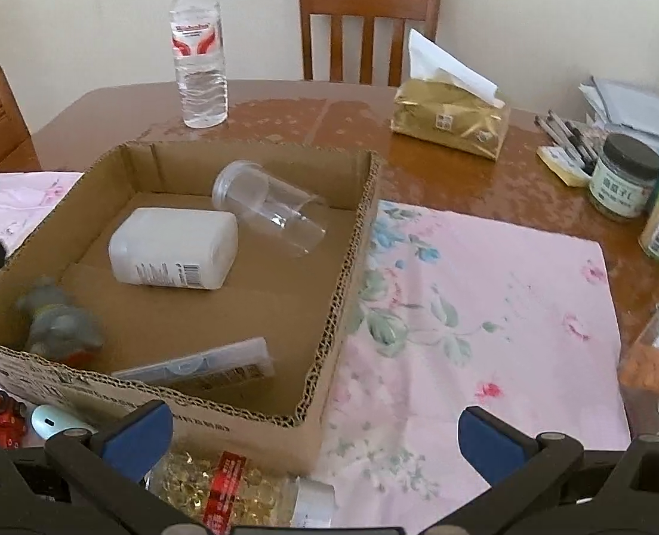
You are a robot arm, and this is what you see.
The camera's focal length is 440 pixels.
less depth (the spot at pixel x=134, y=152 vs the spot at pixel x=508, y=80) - The spot at pixel x=134, y=152
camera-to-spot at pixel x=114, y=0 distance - 116.3 centimeters
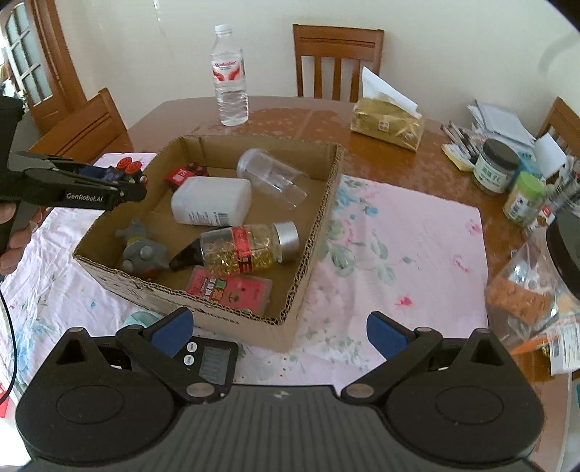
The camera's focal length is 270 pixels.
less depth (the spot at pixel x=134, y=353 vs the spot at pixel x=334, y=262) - The spot at pixel x=134, y=353
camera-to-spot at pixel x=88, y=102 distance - 49.9 centimeters
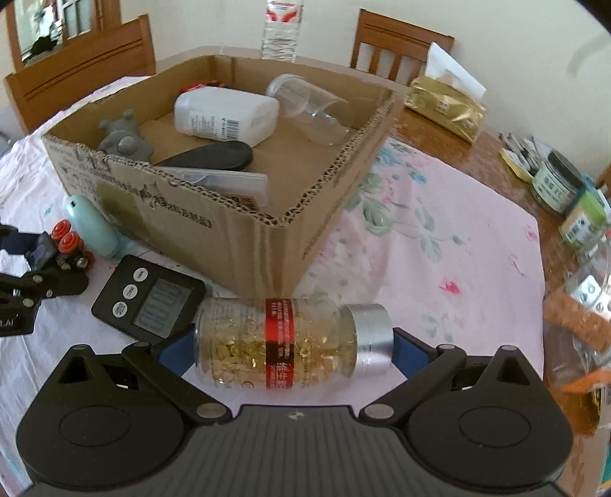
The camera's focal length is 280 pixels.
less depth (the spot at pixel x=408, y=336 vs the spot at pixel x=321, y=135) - The spot at pixel x=408, y=336
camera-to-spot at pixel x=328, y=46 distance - 99.1 centimeters
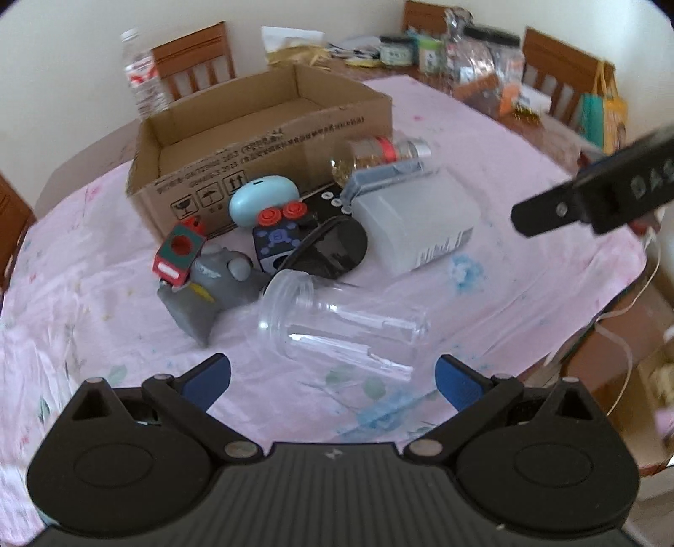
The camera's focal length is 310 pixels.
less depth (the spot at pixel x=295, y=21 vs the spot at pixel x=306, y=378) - The spot at pixel x=306, y=378
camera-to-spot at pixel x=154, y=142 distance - 36.2 centimeters
